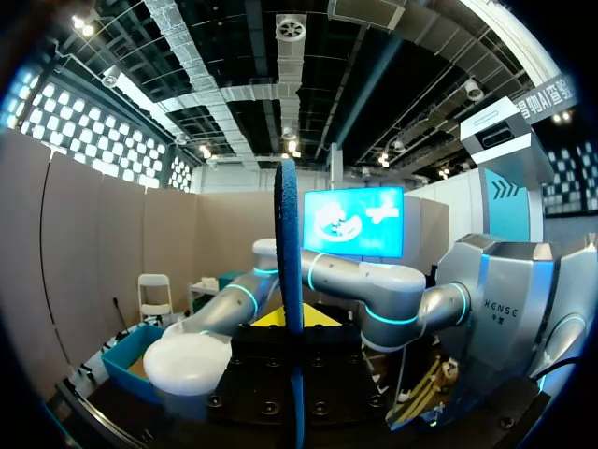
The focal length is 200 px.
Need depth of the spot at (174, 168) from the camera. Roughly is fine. Maybe 627cm.
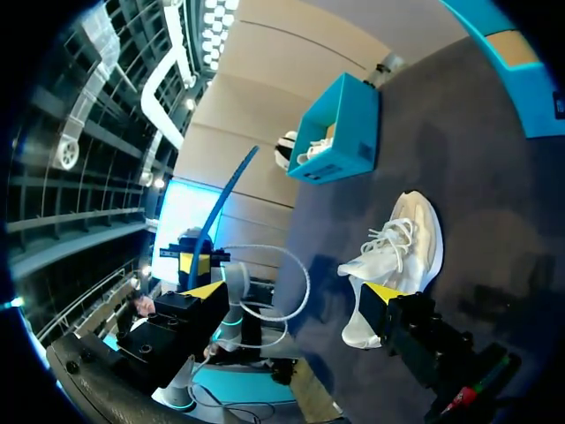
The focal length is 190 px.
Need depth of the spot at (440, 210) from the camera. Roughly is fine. Maybe 26cm.
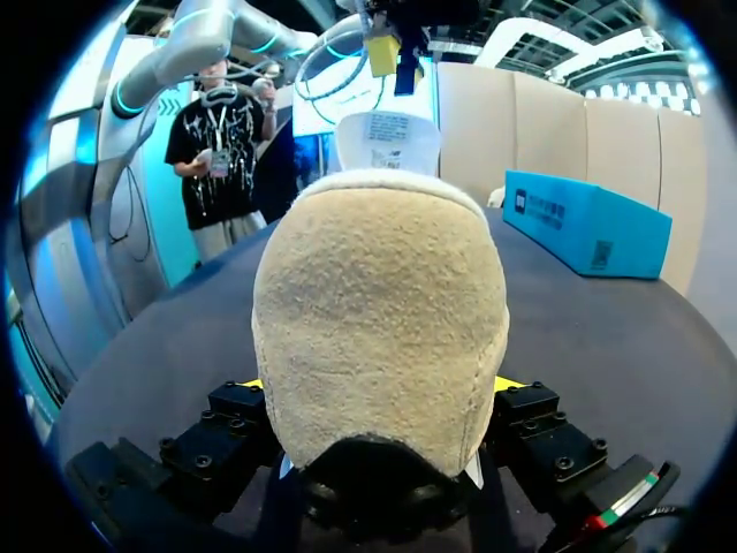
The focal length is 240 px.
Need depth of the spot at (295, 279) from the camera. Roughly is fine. Maybe 5cm.
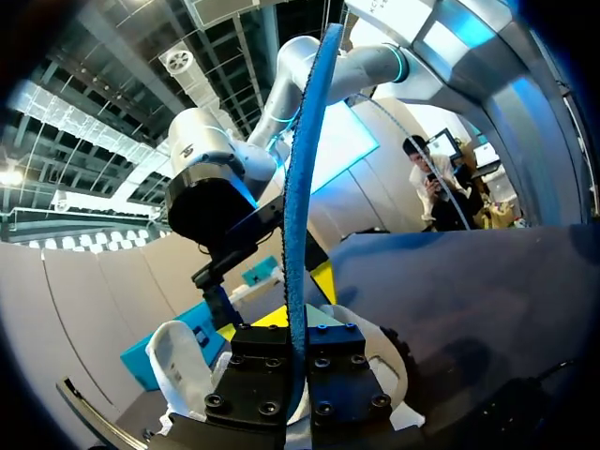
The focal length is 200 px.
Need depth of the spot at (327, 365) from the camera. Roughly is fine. Maybe 6cm.
